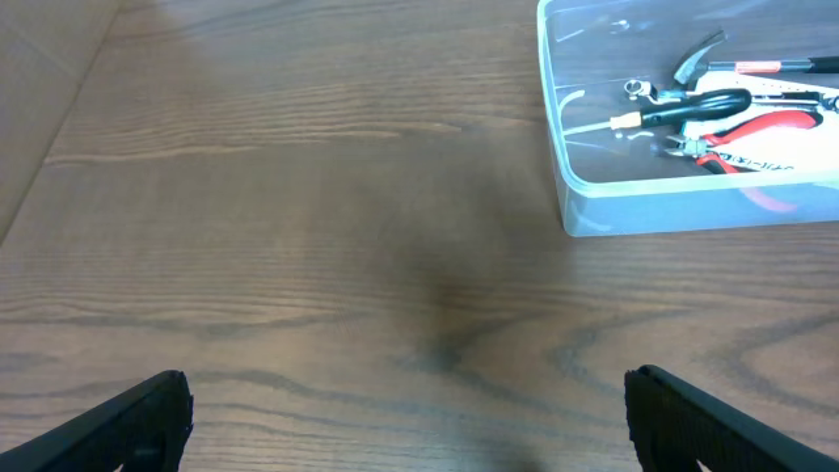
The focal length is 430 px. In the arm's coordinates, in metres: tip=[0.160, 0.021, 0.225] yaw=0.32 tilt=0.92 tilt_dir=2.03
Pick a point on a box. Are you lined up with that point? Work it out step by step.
Box: pixel (633, 190)
Going straight down, the gripper lands at: (479, 423)
Offset right in the image ≈ 0.104 m
Offset up in the image ≈ 0.124 m
Image right, in the arm's axes = (cos(yaw), sin(yaw)) = (cos(0.32), sin(0.32)) = (0.949, 0.315)
Image up, in the arm's axes = (-sin(yaw), cos(yaw)) = (-0.315, 0.949)
Move = offset right · image right + offset up · image up = 0.104 · (0.949, 0.315) + 0.124 · (-0.315, 0.949) = (0.060, 0.150) m
Goal = tip + move = (0.160, 0.021) + (0.060, 0.150) = (0.220, 0.171) m
Length of the move = √(0.060² + 0.150²) = 0.162 m
Lined up (within 0.02 m)? 0.162 ≥ 0.02, so no
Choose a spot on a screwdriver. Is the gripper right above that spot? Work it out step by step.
Screwdriver: pixel (712, 105)
Going straight down, the gripper lands at: (479, 423)
Offset right in the image ≈ 0.196 m
Offset up in the image ≈ 0.225 m
Image right, in the arm's axes = (cos(yaw), sin(yaw)) = (cos(0.32), sin(0.32)) = (0.949, 0.315)
Image up, in the arm's axes = (-sin(yaw), cos(yaw)) = (-0.315, 0.949)
Move = offset right · image right + offset up · image up = 0.196 · (0.949, 0.315) + 0.225 · (-0.315, 0.949) = (0.115, 0.275) m
Goal = tip + move = (0.160, 0.021) + (0.115, 0.275) = (0.275, 0.296) m
Length of the move = √(0.115² + 0.275²) = 0.298 m
Lined up (within 0.02 m)? 0.298 ≥ 0.02, so no
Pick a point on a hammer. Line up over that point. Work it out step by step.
Hammer: pixel (691, 70)
Going straight down, the gripper lands at: (479, 423)
Offset right in the image ≈ 0.193 m
Offset up in the image ≈ 0.268 m
Image right, in the arm's axes = (cos(yaw), sin(yaw)) = (cos(0.32), sin(0.32)) = (0.949, 0.315)
Image up, in the arm's axes = (-sin(yaw), cos(yaw)) = (-0.315, 0.949)
Move = offset right · image right + offset up · image up = 0.193 · (0.949, 0.315) + 0.268 · (-0.315, 0.949) = (0.099, 0.315) m
Goal = tip + move = (0.160, 0.021) + (0.099, 0.315) = (0.259, 0.336) m
Length of the move = √(0.099² + 0.315²) = 0.330 m
Lined up to begin with (within 0.02 m)? 0.330 ≥ 0.02, so no
